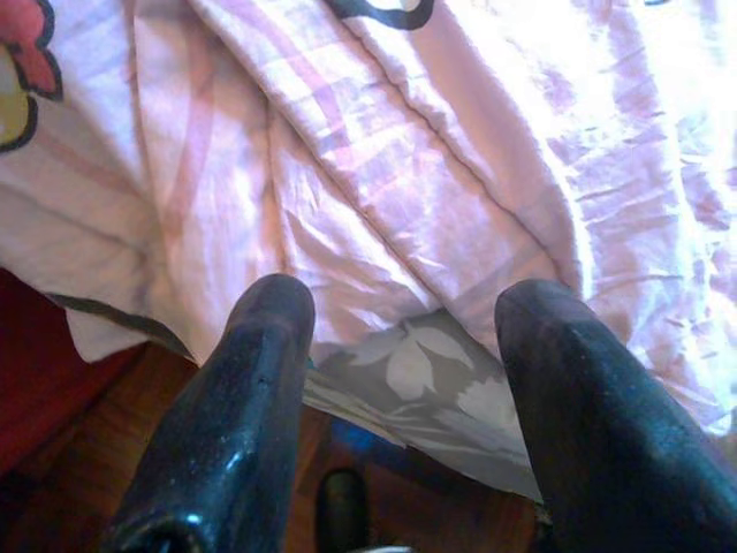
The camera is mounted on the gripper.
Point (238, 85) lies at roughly 7.4 in from the camera.
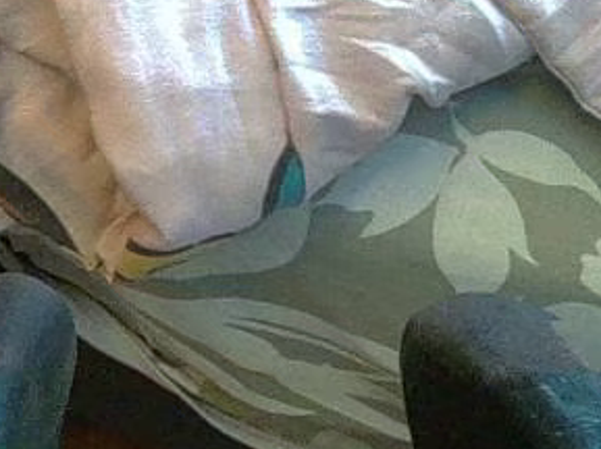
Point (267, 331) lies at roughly 12.4 in from the camera.
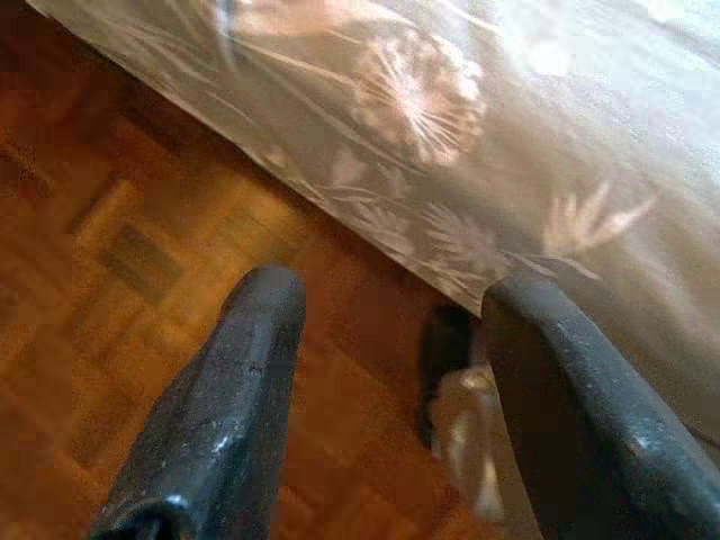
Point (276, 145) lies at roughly 14.0 in from the camera.
